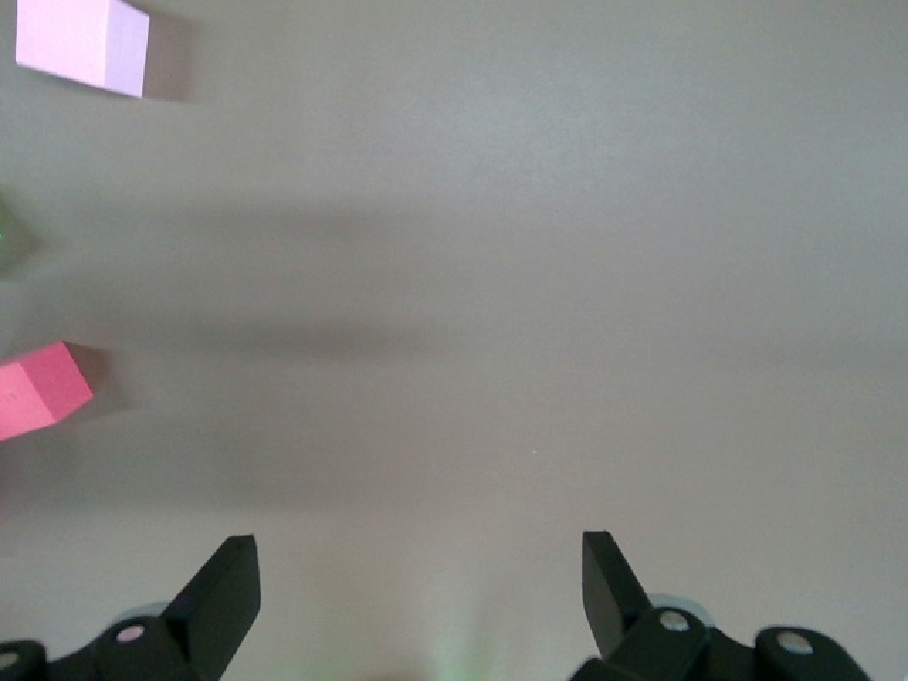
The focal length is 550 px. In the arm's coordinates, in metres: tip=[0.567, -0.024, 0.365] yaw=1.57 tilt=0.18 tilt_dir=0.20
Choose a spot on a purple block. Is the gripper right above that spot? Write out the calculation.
Purple block: at (82, 41)
Going straight down, the gripper lands at: (427, 293)
Offset right in the picture ≈ -0.239 m
Offset up in the picture ≈ 0.201 m
Picture right, in the arm's axes = (cos(yaw), sin(yaw)) = (cos(1.57), sin(1.57)) = (0.001, 1.000)
Picture up, in the arm's axes = (-sin(yaw), cos(yaw)) = (-1.000, 0.001)
Move = offset right × picture right + offset up × picture up = -0.239 × (0.001, 1.000) + 0.201 × (-1.000, 0.001) = (-0.201, -0.239) m
Target = tip + move = (0.567, -0.024) + (-0.201, -0.239) = (0.366, -0.263) m
Length of the move = √((-0.201)² + (-0.239)²) = 0.312 m
Lined up (within 0.02 m)? 0.312 ≥ 0.02, so no
